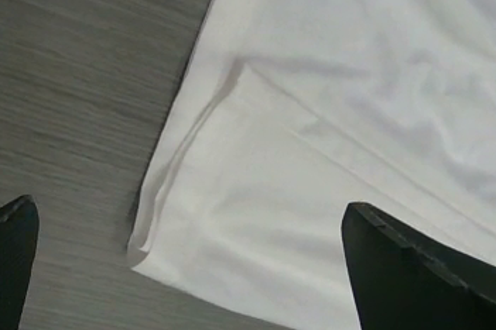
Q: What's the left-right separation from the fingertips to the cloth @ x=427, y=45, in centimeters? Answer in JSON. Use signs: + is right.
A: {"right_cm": 14.7}
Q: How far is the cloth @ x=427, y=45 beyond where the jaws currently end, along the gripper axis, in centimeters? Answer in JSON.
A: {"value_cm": 19.4}
